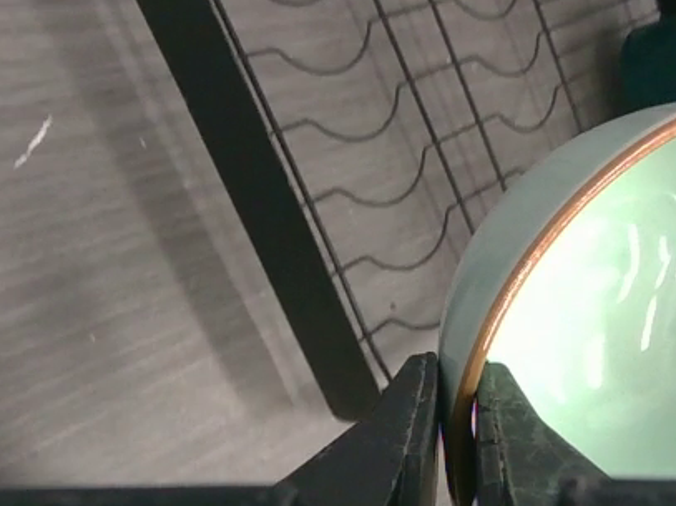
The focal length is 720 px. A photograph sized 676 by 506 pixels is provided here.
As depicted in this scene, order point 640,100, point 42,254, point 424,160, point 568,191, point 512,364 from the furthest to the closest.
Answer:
point 640,100
point 424,160
point 42,254
point 512,364
point 568,191

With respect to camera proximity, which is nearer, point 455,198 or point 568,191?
point 568,191

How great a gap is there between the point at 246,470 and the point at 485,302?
0.248m

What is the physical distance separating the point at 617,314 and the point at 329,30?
0.779 feet

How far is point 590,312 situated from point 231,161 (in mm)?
179

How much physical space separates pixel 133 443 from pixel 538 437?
255 mm

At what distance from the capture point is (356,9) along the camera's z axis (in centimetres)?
37.3

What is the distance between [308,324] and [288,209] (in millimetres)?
59

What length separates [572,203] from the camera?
113 mm

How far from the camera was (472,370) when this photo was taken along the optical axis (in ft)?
0.385

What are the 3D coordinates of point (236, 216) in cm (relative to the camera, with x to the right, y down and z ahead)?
(-4.5, -1.7, 35.0)

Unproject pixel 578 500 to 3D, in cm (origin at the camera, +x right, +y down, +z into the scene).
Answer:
(1.2, 1.2, 3.4)

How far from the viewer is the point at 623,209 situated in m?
0.164

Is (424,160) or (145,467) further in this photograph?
(424,160)

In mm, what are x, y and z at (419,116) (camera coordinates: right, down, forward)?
(45, -73, 389)

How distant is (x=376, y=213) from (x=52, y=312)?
152 millimetres

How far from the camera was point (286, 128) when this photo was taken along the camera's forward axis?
34.2cm

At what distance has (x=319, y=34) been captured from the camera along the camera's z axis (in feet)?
1.181

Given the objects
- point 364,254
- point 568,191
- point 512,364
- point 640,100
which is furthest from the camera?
point 640,100

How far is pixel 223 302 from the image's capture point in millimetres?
342

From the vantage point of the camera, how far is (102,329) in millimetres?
313

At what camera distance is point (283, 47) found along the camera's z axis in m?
0.347

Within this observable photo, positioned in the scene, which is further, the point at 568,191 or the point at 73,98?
the point at 73,98
